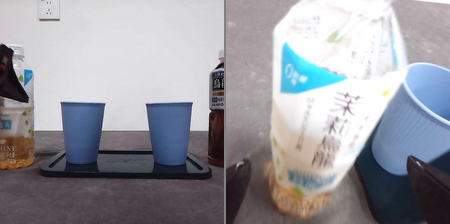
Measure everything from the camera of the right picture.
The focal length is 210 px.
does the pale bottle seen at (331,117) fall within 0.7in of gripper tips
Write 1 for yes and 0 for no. 0
